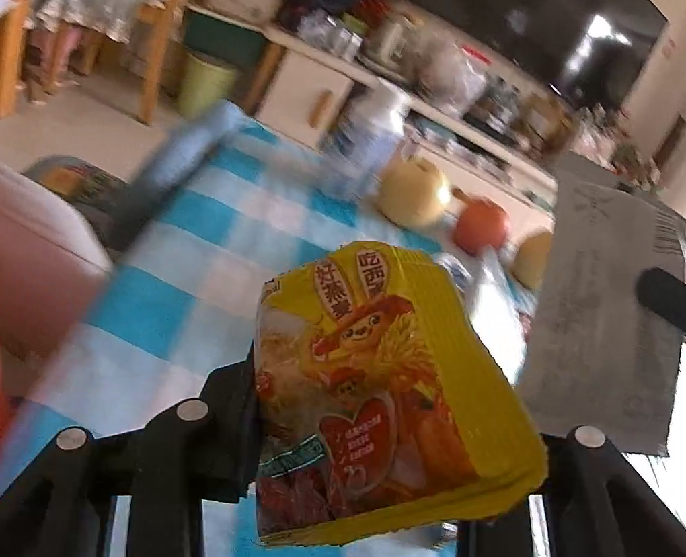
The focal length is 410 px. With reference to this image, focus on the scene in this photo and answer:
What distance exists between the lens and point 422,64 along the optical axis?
1313mm

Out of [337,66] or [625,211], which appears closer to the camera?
[625,211]

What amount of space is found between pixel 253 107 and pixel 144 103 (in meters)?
0.395

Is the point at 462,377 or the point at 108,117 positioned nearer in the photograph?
the point at 462,377

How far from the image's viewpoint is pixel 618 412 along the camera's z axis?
0.477 ft

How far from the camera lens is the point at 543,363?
0.160 metres

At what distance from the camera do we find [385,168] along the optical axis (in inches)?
17.75

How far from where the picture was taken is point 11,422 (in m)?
0.141

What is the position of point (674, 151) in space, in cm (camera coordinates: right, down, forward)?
(169.6, -57.2, 151.6)

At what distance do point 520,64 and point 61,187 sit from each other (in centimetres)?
169.1

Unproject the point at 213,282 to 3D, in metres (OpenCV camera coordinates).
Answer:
(-0.086, 0.004, 0.267)

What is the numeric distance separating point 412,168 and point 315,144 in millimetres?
1057

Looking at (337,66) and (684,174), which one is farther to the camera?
(684,174)

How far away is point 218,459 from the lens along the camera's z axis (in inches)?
2.79

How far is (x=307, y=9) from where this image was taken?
119.2 cm

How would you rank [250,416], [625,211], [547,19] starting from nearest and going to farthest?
[250,416] → [625,211] → [547,19]

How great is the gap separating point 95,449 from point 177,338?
6.30 inches

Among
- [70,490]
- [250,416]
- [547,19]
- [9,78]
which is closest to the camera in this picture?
[70,490]

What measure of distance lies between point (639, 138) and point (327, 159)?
2030mm

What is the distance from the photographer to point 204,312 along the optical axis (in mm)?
245

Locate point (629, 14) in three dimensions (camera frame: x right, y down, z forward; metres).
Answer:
(1.330, -1.134, 1.239)

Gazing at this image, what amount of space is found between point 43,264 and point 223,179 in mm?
194

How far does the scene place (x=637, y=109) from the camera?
1546mm
